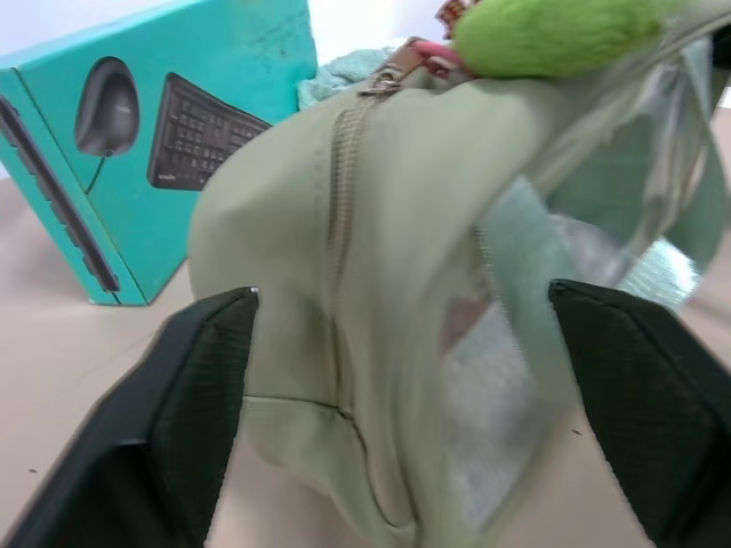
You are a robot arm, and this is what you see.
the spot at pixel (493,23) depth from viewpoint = 4 inches
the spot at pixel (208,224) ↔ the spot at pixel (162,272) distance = 9 inches
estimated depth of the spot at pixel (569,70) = 4 inches
